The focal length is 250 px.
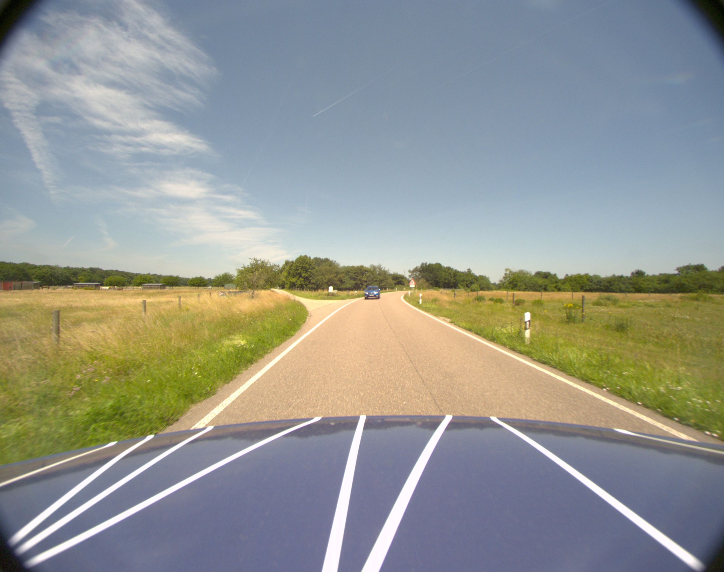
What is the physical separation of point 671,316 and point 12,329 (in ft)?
120

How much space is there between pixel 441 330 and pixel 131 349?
9204 millimetres

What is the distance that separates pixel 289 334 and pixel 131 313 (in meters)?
11.4

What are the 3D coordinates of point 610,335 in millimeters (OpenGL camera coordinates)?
(10268, -1948, -10552)

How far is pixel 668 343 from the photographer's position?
8.69m

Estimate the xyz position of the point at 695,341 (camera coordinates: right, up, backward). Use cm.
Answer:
(1093, -175, -836)

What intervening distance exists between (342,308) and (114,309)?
583 inches

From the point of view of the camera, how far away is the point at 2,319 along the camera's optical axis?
537 inches

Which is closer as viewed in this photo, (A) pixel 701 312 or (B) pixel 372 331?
(B) pixel 372 331

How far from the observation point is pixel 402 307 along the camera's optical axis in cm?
2032

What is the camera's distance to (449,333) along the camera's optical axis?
368 inches

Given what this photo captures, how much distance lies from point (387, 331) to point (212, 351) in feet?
18.0

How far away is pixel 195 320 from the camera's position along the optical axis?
9.87m

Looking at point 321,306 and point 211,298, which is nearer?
point 321,306

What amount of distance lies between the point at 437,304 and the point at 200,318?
56.6 ft

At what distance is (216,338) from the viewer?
775 cm

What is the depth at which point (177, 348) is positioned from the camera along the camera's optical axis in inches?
246

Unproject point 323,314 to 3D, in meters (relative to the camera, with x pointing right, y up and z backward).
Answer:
(-2.42, -1.56, -15.45)

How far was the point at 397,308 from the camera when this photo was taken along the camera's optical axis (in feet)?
63.2

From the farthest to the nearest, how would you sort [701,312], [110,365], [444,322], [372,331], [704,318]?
1. [701,312]
2. [704,318]
3. [444,322]
4. [372,331]
5. [110,365]

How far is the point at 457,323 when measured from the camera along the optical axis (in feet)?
39.3

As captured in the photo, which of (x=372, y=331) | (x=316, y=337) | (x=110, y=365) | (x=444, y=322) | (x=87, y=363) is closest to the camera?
(x=110, y=365)

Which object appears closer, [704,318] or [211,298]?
[704,318]
